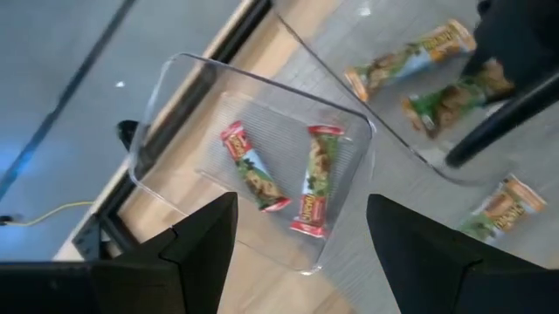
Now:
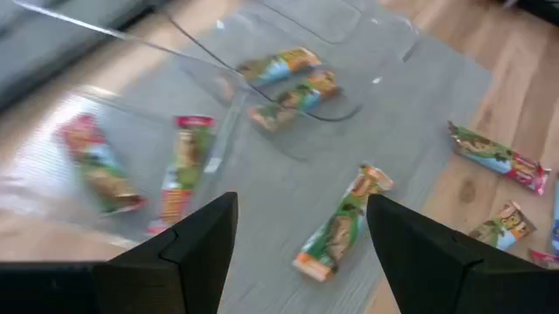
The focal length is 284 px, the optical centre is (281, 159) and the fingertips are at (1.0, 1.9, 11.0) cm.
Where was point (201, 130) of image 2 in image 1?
[331, 140]
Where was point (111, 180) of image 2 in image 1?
[261, 182]
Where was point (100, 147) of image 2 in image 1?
[249, 153]
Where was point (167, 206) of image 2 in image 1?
[306, 208]
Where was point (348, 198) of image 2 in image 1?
[478, 217]
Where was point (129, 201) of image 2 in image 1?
[276, 202]
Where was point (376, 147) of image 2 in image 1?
[543, 159]
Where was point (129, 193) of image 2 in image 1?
[275, 194]
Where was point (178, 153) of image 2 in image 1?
[311, 163]
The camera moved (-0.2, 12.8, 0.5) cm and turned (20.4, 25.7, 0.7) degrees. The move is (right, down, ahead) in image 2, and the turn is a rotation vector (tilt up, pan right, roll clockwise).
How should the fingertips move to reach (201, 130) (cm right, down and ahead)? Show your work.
Match in image 1: (331, 140)
Lens distortion: small
Corrected for the turn = (331, 140) rotated by (-20.4, -25.7, -0.7) degrees = (199, 246)
Disparity in y = 246 - 130 = 116 px
Pixels from centre = 246 - 159 = 87 px
Depth = (focal length · move down - pixels from centre · move ahead) / disparity = (284 · 12.8 - 87 · 0.5) / 116 = (3635.2 - 43.5) / 116 = 3591.7 / 116 = 31.0 cm
Right of the camera = (x - centre x) · depth / focal length = (201 - 281) · 31.0 / 284 = -8.7 cm
Down from the camera = (y - centre y) · depth / focal length = (130 - 159) · 31.0 / 284 = -3.2 cm
From the fingertips = (right, down, depth) - fingertips = (-8.7, -3.2, 31.0) - (1.0, 1.9, 11.0) = (-9.7, -5.1, 20.0) cm
Between the fingers? no
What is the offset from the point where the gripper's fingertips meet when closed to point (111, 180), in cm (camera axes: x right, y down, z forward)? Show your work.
Match in image 1: (261, 182)
Lens distortion: small
Corrected for the turn = (261, 182) rotated by (-20.4, -25.7, -0.7) degrees = (107, 308)
Disparity in y = 308 - 180 = 128 px
Pixels from centre = 308 - 159 = 149 px
Depth = (focal length · move down - pixels from centre · move ahead) / disparity = (284 · 12.8 - 149 · 0.5) / 128 = (3635.2 - 74.5) / 128 = 3560.7 / 128 = 27.8 cm
Right of the camera ≈ -16.8 cm
Down from the camera ≈ 2.1 cm
From the fingertips = (right, down, depth) - fingertips = (-16.8, 2.1, 27.8) - (1.0, 1.9, 11.0) = (-17.8, 0.2, 16.8) cm
Between the fingers? no
